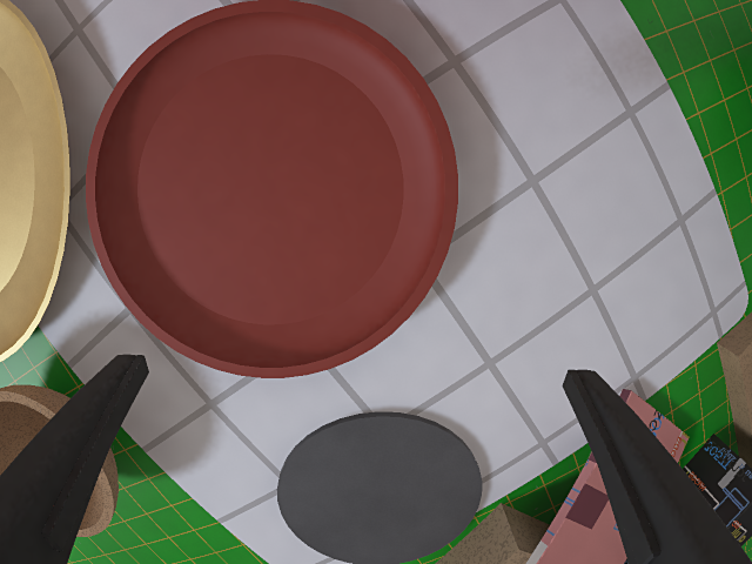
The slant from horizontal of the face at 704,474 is 90 degrees.
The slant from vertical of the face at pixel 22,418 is 41 degrees.
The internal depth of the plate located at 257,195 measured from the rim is 0.011 metres.
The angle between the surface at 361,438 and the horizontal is 0 degrees.
